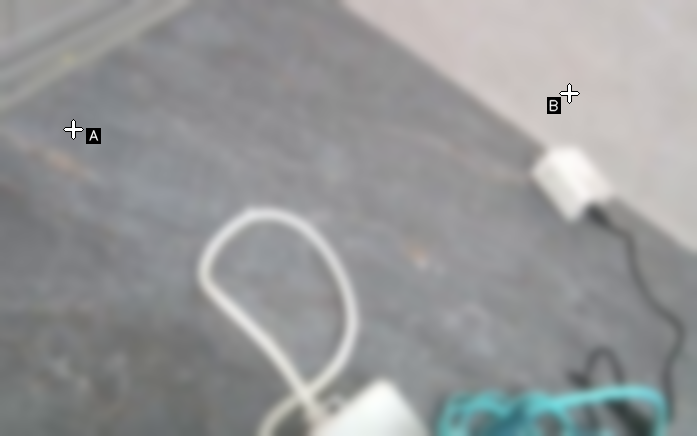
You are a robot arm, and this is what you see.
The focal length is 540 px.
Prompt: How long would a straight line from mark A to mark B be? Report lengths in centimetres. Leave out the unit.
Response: 49.3

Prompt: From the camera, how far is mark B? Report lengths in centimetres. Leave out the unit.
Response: 61.0

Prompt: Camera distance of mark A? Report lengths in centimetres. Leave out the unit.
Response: 32.5

